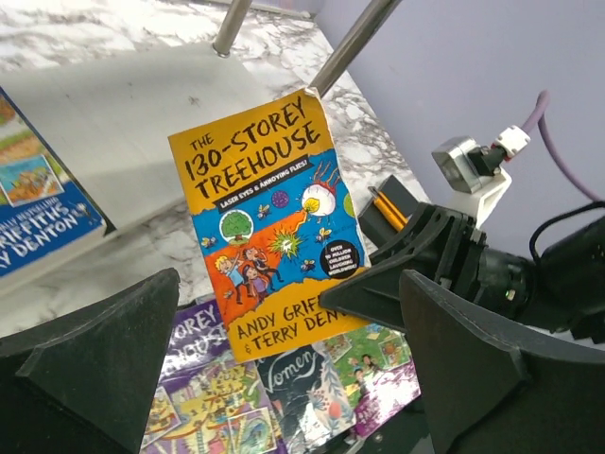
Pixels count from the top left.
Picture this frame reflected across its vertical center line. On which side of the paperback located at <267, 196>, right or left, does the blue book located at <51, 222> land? Right
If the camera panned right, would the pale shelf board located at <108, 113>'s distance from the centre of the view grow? Yes
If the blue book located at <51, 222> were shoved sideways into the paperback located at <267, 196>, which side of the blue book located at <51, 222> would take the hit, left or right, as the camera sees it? Right
